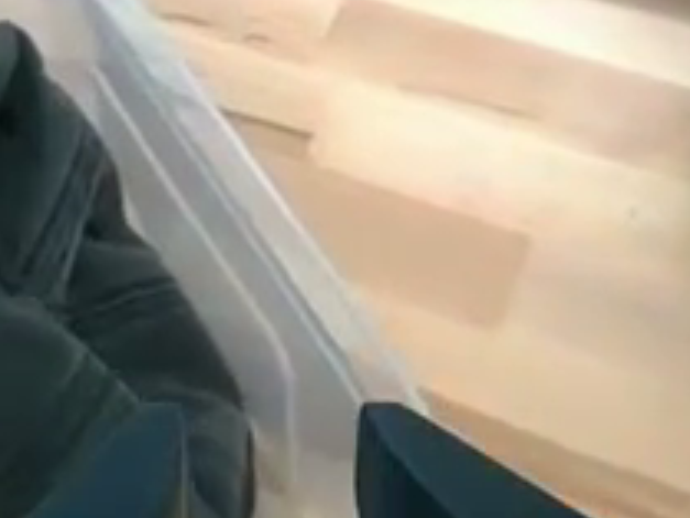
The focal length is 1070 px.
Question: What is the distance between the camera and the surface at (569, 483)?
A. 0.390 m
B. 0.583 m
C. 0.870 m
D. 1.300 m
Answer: A. 0.390 m

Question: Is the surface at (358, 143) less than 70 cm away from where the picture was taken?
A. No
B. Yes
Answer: B. Yes

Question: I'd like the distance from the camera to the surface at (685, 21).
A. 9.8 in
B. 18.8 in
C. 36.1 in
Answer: B. 18.8 in

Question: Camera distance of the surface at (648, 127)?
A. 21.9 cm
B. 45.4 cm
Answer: B. 45.4 cm

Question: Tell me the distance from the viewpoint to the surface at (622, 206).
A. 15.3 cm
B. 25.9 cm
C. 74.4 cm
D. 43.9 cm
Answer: D. 43.9 cm

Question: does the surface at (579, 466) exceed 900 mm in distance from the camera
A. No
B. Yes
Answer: A. No

